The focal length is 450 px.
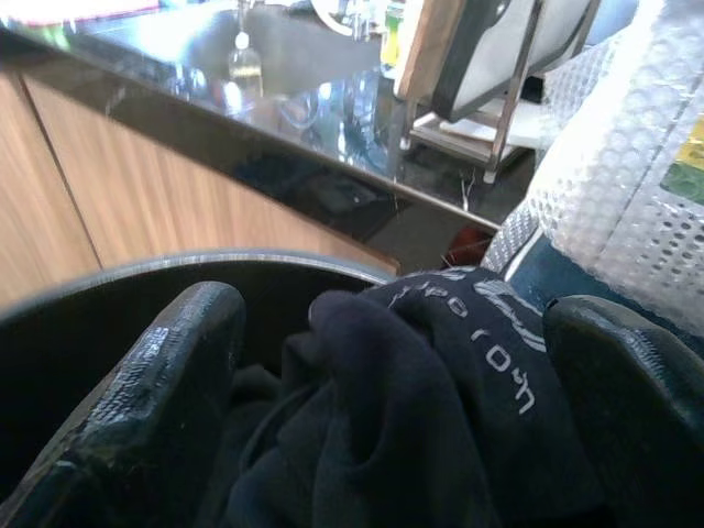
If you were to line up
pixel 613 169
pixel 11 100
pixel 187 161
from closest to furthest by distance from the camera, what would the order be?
pixel 613 169, pixel 187 161, pixel 11 100

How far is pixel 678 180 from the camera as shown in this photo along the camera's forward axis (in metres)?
0.191

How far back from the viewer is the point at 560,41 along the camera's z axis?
1.593ft

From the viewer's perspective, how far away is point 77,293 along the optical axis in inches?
8.44

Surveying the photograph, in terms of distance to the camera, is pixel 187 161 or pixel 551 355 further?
pixel 187 161

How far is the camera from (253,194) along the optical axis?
595 mm

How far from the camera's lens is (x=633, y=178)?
0.671 ft

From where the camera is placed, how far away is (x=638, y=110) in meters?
0.188

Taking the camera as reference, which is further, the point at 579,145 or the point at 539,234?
the point at 539,234

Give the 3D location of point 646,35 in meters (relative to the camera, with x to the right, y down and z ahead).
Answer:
(0.116, -0.090, 0.174)

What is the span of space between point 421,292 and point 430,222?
1.002 feet

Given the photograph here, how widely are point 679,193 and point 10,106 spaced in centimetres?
127.5

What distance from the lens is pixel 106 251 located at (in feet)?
3.221

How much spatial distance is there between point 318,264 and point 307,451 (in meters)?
0.111

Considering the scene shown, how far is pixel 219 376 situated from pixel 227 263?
15.9cm

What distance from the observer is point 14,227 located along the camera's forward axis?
3.098ft

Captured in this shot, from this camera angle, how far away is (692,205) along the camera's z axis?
0.191 meters

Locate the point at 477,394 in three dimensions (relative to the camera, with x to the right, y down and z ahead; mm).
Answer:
(33, 35, 119)

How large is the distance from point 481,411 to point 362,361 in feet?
0.113

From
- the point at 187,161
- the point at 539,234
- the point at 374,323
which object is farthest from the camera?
the point at 187,161

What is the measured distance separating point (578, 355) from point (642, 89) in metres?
0.153

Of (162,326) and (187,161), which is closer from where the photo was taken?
(162,326)

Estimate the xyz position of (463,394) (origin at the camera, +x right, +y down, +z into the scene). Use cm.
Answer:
(3.0, 3.6, 12.2)
